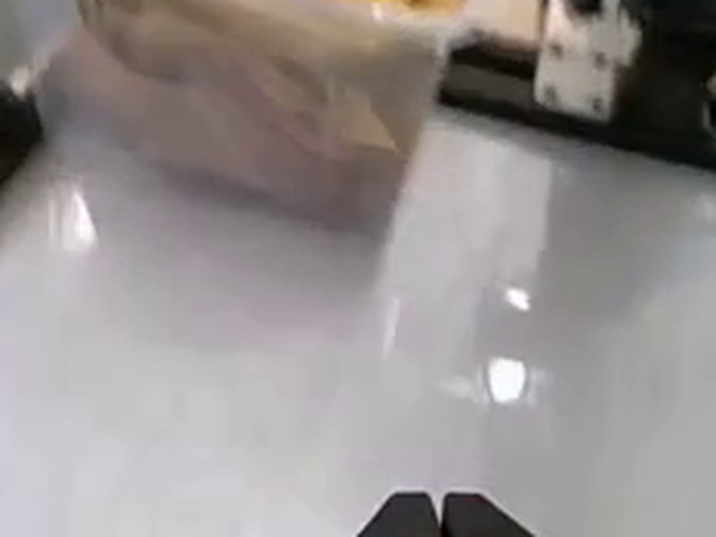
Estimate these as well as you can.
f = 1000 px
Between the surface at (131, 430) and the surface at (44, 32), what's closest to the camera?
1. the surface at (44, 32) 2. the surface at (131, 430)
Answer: 2
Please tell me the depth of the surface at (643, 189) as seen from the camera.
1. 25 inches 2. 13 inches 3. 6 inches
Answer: 1
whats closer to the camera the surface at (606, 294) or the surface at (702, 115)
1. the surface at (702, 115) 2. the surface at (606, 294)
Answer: 2
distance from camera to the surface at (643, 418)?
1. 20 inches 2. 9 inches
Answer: 1
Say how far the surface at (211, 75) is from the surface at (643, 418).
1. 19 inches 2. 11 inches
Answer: 2
